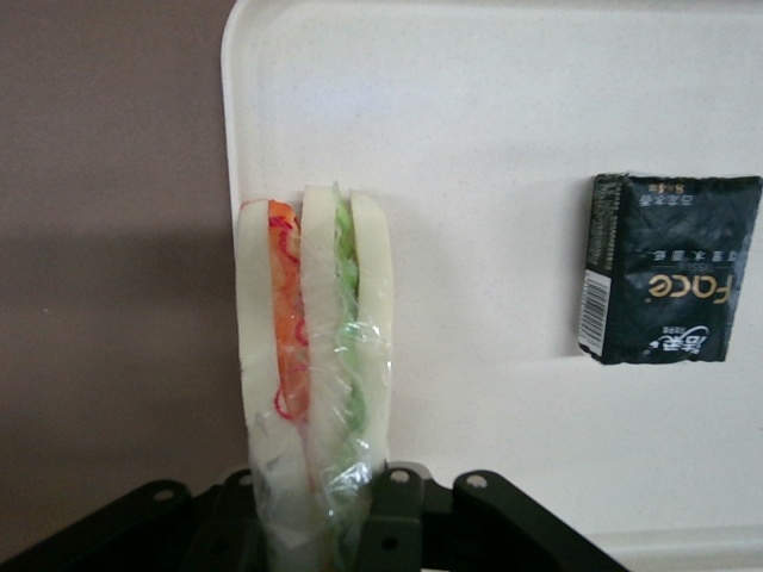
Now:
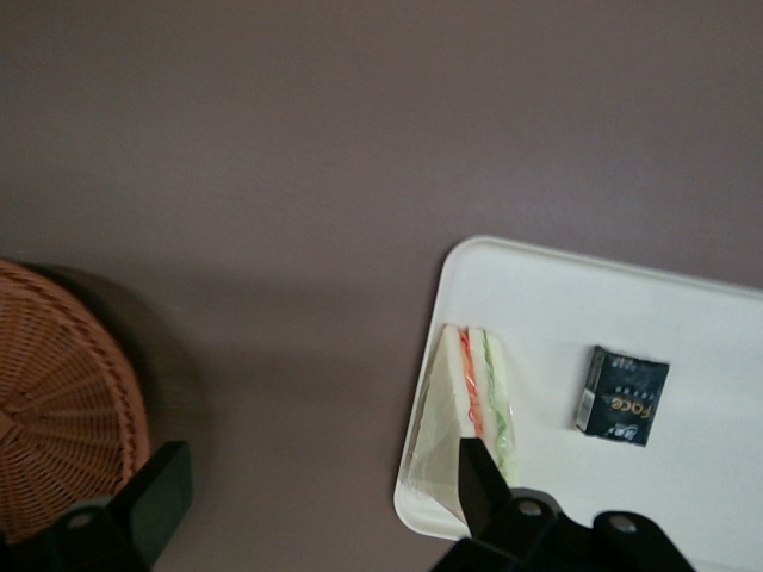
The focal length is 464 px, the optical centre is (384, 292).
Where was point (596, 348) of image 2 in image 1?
[599, 181]
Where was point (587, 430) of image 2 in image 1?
[604, 354]
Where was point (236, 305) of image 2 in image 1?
out of view
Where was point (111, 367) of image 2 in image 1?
out of view
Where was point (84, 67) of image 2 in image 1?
out of view
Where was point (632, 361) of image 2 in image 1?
[683, 186]
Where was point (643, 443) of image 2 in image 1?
[721, 357]
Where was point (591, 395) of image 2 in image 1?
[603, 279]
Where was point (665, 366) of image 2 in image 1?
[755, 184]
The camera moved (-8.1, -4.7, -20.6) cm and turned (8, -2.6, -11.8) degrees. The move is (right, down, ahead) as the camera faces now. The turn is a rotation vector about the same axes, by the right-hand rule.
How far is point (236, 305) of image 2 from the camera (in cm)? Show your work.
In image 1: out of view, so can't triangulate
Depth ≈ 39.8 cm
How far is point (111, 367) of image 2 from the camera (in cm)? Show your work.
In image 1: out of view, so can't triangulate
Depth ≈ 34.5 cm
